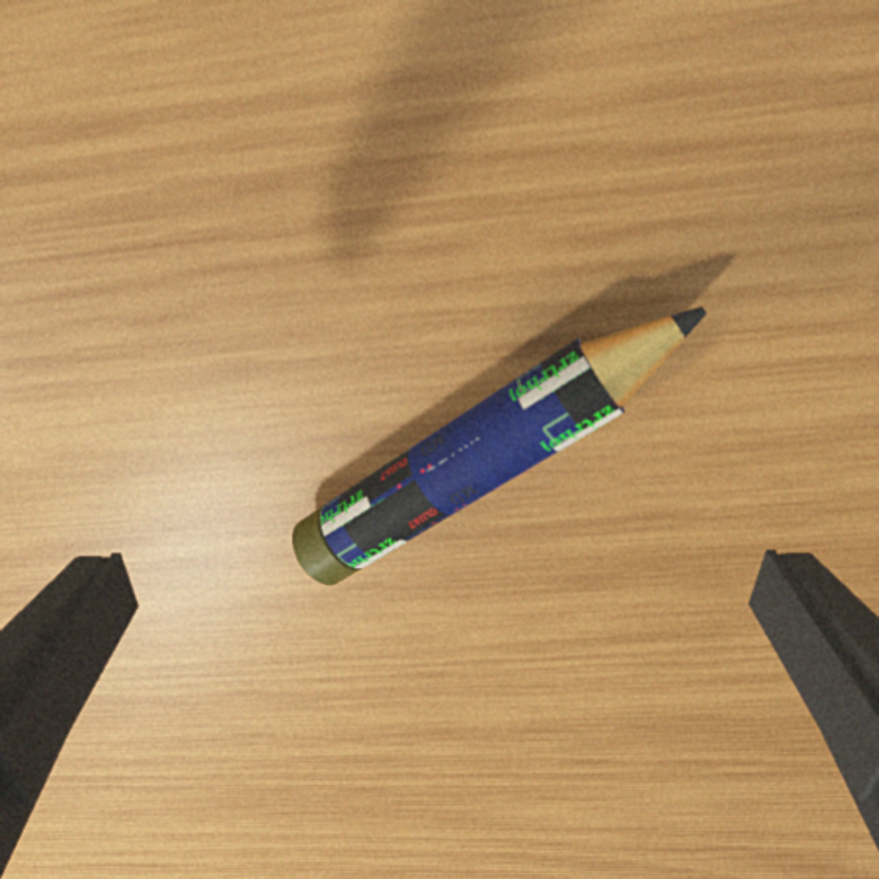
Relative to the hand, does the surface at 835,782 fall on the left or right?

That's right.

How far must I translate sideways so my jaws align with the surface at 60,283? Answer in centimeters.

Around 8.5 centimeters to the left.

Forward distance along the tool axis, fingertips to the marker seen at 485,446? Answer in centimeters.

That'd be 3.3 centimeters.

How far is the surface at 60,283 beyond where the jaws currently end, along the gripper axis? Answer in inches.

About 2.3 inches along the axis.

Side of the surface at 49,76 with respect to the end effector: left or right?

Pretty sure it's left.

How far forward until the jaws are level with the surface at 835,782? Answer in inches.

1.5 inches from the fingertips.

